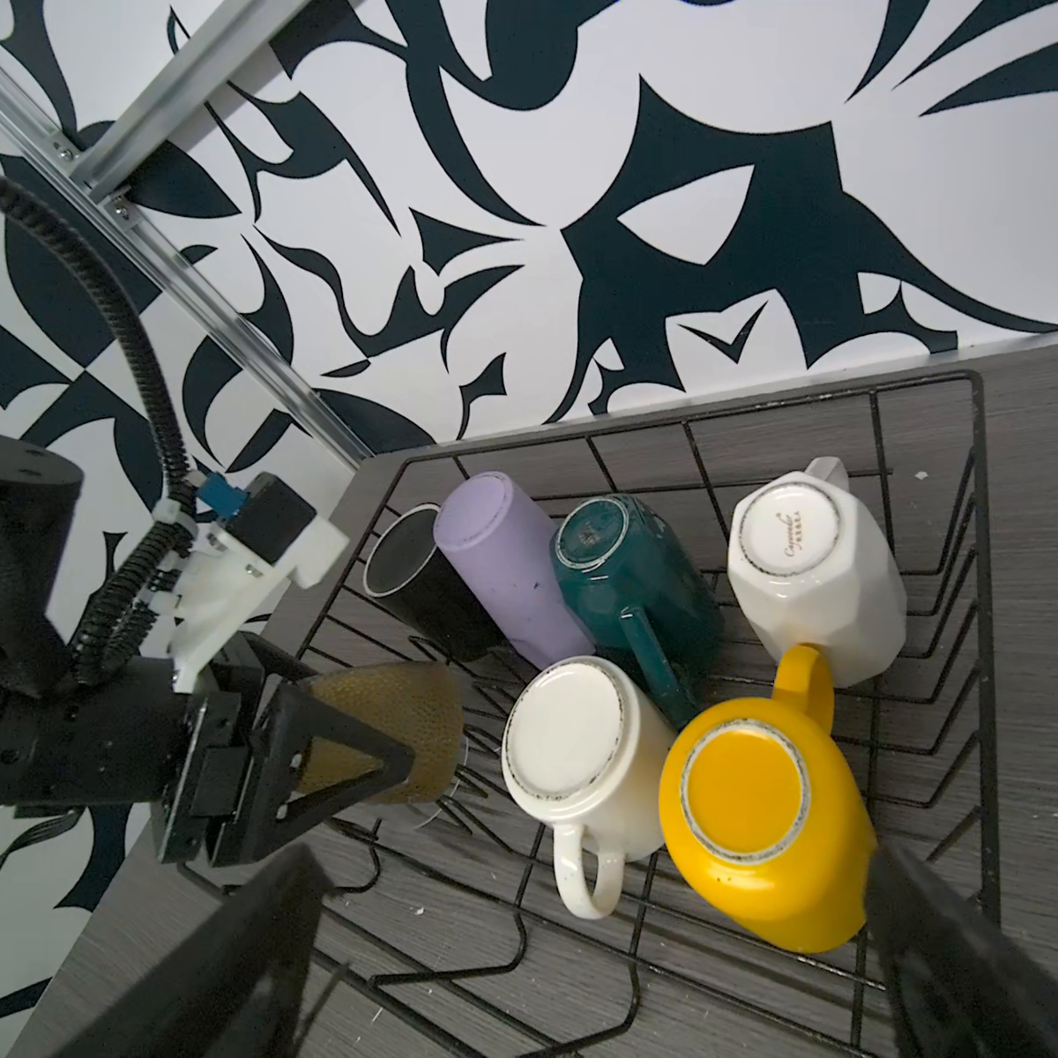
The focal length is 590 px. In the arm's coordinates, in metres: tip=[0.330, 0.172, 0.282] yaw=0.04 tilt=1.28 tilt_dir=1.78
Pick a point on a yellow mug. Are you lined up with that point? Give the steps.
Yellow mug: pixel (760, 802)
Spot straight below the gripper: (881, 1047)
Error right in the picture ≈ -0.005 m
Error up in the picture ≈ 0.060 m
Picture right, in the arm's axes = (cos(yaw), sin(yaw)) = (cos(0.04), sin(0.04)) = (0.999, 0.040)
Picture up, in the arm's axes = (-sin(yaw), cos(yaw)) = (-0.040, 0.999)
Move = error right · picture right + error up · picture up = -0.005 · (0.999, 0.040) + 0.060 · (-0.040, 0.999) = (-0.007, 0.060) m
Goal = tip + move = (0.330, 0.172) + (-0.007, 0.060) = (0.323, 0.232) m
Length of the move = √((-0.007)² + 0.060²) = 0.060 m
Lined up (within 0.02 m)? 0.060 ≥ 0.02, so no
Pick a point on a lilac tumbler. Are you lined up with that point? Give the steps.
Lilac tumbler: pixel (495, 531)
Spot straight below the gripper: (881, 1047)
Error right in the picture ≈ -0.123 m
Error up in the picture ≈ 0.222 m
Picture right, in the arm's axes = (cos(yaw), sin(yaw)) = (cos(0.04), sin(0.04)) = (0.999, 0.040)
Picture up, in the arm's axes = (-sin(yaw), cos(yaw)) = (-0.040, 0.999)
Move = error right · picture right + error up · picture up = -0.123 · (0.999, 0.040) + 0.222 · (-0.040, 0.999) = (-0.132, 0.217) m
Goal = tip + move = (0.330, 0.172) + (-0.132, 0.217) = (0.198, 0.389) m
Length of the move = √((-0.132)² + 0.217²) = 0.254 m
Lined up (within 0.02 m)? 0.254 ≥ 0.02, so no
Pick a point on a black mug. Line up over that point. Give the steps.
Black mug: pixel (413, 582)
Spot straight below the gripper: (881, 1047)
Error right in the picture ≈ -0.217 m
Error up in the picture ≈ 0.244 m
Picture right, in the arm's axes = (cos(yaw), sin(yaw)) = (cos(0.04), sin(0.04)) = (0.999, 0.040)
Picture up, in the arm's axes = (-sin(yaw), cos(yaw)) = (-0.040, 0.999)
Move = error right · picture right + error up · picture up = -0.217 · (0.999, 0.040) + 0.244 · (-0.040, 0.999) = (-0.227, 0.235) m
Goal = tip + move = (0.330, 0.172) + (-0.227, 0.235) = (0.103, 0.407) m
Length of the move = √((-0.227)² + 0.235²) = 0.327 m
Lined up to begin with (within 0.02 m)? 0.327 ≥ 0.02, so no
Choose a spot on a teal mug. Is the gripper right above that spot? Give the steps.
Teal mug: pixel (637, 592)
Spot straight below the gripper: (881, 1047)
Error right in the picture ≈ -0.051 m
Error up in the picture ≈ 0.177 m
Picture right, in the arm's axes = (cos(yaw), sin(yaw)) = (cos(0.04), sin(0.04)) = (0.999, 0.040)
Picture up, in the arm's axes = (-sin(yaw), cos(yaw)) = (-0.040, 0.999)
Move = error right · picture right + error up · picture up = -0.051 · (0.999, 0.040) + 0.177 · (-0.040, 0.999) = (-0.058, 0.175) m
Goal = tip + move = (0.330, 0.172) + (-0.058, 0.175) = (0.272, 0.347) m
Length of the move = √((-0.058)² + 0.175²) = 0.184 m
Lined up (within 0.02 m)? 0.184 ≥ 0.02, so no
